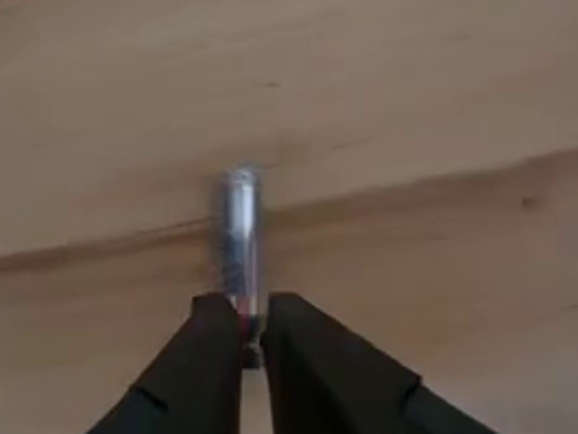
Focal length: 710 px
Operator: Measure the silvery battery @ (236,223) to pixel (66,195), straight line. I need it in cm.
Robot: Close to 3.9 cm.
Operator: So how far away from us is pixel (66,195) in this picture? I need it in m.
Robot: 0.155 m or so.
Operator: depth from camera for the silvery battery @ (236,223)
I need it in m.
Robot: Close to 0.159 m.
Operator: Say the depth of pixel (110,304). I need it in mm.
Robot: Depth: 157 mm.
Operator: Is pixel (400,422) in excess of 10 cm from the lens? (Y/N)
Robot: N
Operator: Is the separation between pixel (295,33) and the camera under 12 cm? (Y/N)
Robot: N
